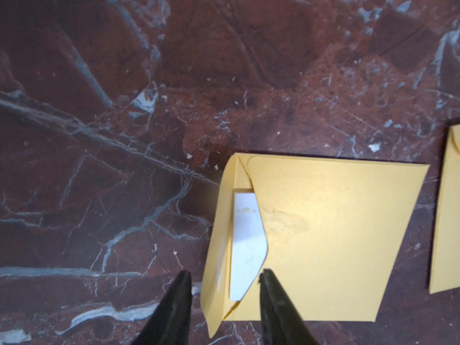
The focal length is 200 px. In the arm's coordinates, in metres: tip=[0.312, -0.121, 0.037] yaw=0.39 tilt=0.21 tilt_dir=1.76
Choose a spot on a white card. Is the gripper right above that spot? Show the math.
White card: at (249, 234)
Where the gripper would land: (224, 250)
Gap right in the image ≈ 0.015 m
Gap up in the image ≈ 0.008 m
Image right, in the arm's axes = (cos(yaw), sin(yaw)) = (cos(0.39), sin(0.39)) = (0.925, 0.380)
Image up, in the arm's axes = (-sin(yaw), cos(yaw)) = (-0.380, 0.925)
Move = gap right × image right + gap up × image up = 0.015 × (0.925, 0.380) + 0.008 × (-0.380, 0.925) = (0.011, 0.013) m
New position = tip + move = (0.312, -0.121) + (0.011, 0.013) = (0.323, -0.108) m
Distance to move = √(0.011² + 0.013²) = 0.017 m
Lined up (within 0.02 m)? 0.017 < 0.02, so yes
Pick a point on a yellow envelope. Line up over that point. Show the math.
Yellow envelope: at (336, 208)
Where the gripper would land: (224, 250)
Gap right in the image ≈ 0.067 m
Gap up in the image ≈ 0.022 m
Image right, in the arm's axes = (cos(yaw), sin(yaw)) = (cos(0.39), sin(0.39)) = (0.925, 0.380)
Image up, in the arm's axes = (-sin(yaw), cos(yaw)) = (-0.380, 0.925)
Move = gap right × image right + gap up × image up = 0.067 × (0.925, 0.380) + 0.022 × (-0.380, 0.925) = (0.054, 0.046) m
New position = tip + move = (0.312, -0.121) + (0.054, 0.046) = (0.366, -0.075) m
Distance to move = √(0.054² + 0.046²) = 0.071 m
Lined up already (within 0.02 m)? 0.071 ≥ 0.02, so no
